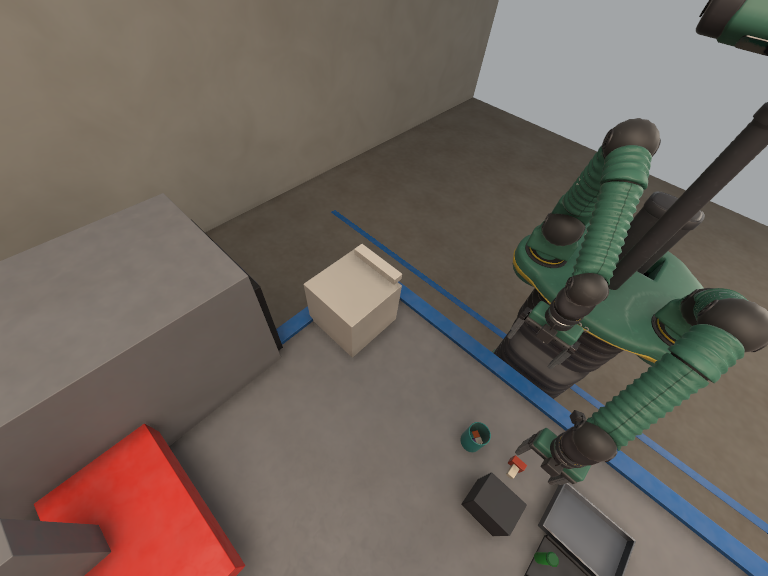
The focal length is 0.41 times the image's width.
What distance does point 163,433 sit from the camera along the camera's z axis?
952 millimetres

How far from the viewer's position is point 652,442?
197.3 centimetres

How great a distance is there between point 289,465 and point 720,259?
3.917m

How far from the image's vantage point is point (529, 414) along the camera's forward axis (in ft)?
3.749

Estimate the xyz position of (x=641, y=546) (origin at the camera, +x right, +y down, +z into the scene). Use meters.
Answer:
(0.724, 0.726, 0.939)

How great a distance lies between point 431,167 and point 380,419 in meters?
3.028

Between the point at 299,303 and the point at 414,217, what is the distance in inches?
52.31

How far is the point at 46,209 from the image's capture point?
1.902 meters

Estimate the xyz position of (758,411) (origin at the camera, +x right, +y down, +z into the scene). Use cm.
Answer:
(239.7, 79.1, 214.0)

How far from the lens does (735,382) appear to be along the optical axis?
2254 mm

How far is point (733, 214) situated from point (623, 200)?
4.208 m

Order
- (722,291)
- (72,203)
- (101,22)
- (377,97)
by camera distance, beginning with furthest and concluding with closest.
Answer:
(377,97) > (72,203) > (101,22) > (722,291)

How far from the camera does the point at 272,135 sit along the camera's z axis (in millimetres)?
2689

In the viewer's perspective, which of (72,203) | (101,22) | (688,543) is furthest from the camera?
(72,203)

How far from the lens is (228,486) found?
3.145 ft

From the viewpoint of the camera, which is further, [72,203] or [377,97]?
[377,97]

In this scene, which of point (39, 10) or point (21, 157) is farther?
point (21, 157)

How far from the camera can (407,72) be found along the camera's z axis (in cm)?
340.6

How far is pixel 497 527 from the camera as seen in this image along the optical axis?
0.856 m

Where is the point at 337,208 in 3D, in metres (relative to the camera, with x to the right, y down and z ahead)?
(-0.424, -0.725, 3.047)

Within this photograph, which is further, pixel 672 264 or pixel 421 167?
pixel 421 167

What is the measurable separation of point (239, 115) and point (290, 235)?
3.047 ft

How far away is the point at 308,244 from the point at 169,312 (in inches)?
80.53
